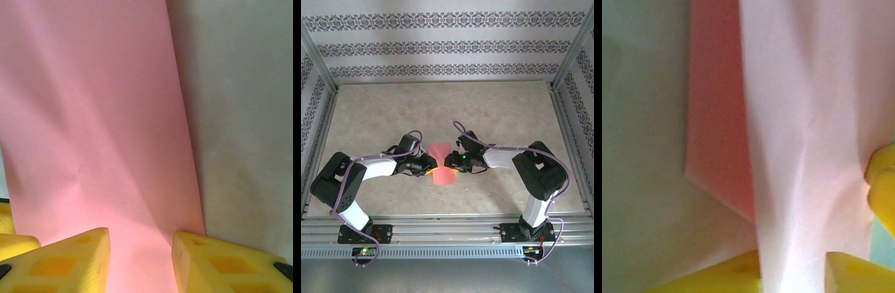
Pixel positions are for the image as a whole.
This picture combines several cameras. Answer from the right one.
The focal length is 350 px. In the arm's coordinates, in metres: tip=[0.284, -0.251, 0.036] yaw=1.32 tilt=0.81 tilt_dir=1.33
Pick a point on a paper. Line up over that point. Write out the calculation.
Paper: at (820, 85)
Spot straight below the gripper: (755, 236)
Gap right in the image ≈ 0.028 m
Gap up in the image ≈ 0.041 m
Image right, in the arm's axes = (cos(yaw), sin(yaw)) = (cos(1.32), sin(1.32)) = (0.248, 0.969)
Image up, in the arm's axes = (-sin(yaw), cos(yaw)) = (-0.969, 0.248)
Move = gap right * image right + gap up * image up = 0.028 * (0.248, 0.969) + 0.041 * (-0.969, 0.248) = (-0.033, 0.037) m
New position = tip + move = (0.284, -0.251) + (-0.033, 0.037) = (0.251, -0.214) m
Length of the move = sqrt((-0.033)^2 + 0.037^2) = 0.050 m
Lined up before the move (within 0.02 m)? 0.050 >= 0.02, so no
